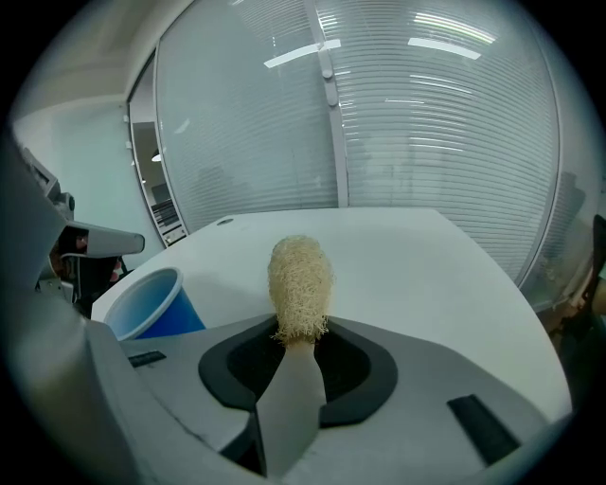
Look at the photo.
Which sits in front relative to the camera, the point at column 222, row 150 or the brush at column 299, row 283?
The brush at column 299, row 283
Estimate the camera's range to the point at column 183, row 240. (Unit: cm)
40.7 centimeters
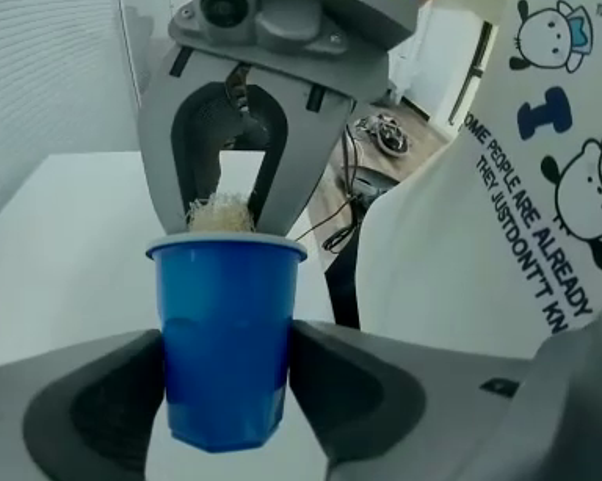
Which sits in front relative to the camera, the point at column 54, row 160 or the point at column 221, row 325?
The point at column 221, row 325
Estimate the camera's range to the blue plastic cup at column 224, row 298. (Unit: cm)
7.4 centimeters
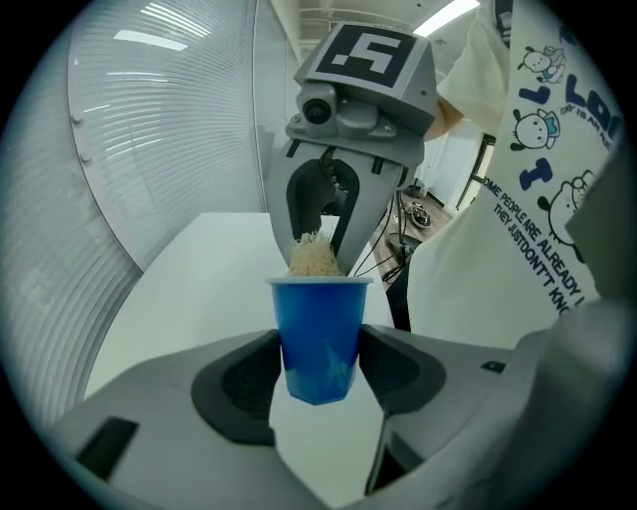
Which sits in front relative to the camera, the cup at column 318, row 330 or the point at column 425, row 203?
The cup at column 318, row 330
Estimate the camera's range to the point at column 348, row 242. (Unit: cm)
9.4 centimeters
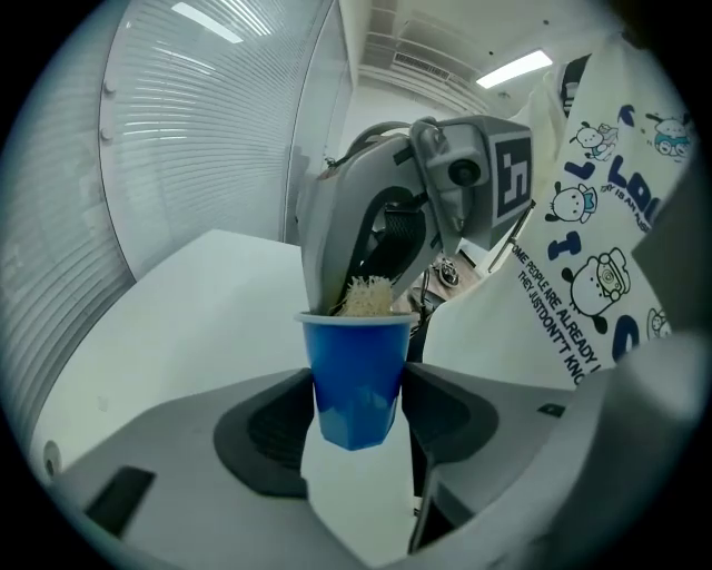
Which sits in front relative to the camera, the point at column 275, row 229 or the small blue cup at column 357, row 372?
The small blue cup at column 357, row 372
Estimate the camera's range to the point at column 445, row 345. (Unit: cm)
20.9 centimeters
